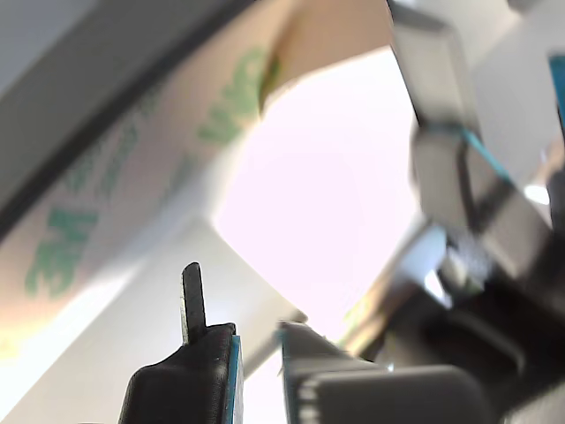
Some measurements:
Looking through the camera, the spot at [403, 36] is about 13.4 cm away.
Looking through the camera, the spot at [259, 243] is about 15.5 cm away.
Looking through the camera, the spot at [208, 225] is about 13.9 cm away.
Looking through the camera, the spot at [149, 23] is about 9.5 cm away.
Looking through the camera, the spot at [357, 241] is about 18.4 cm away.
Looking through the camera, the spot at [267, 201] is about 14.7 cm away.
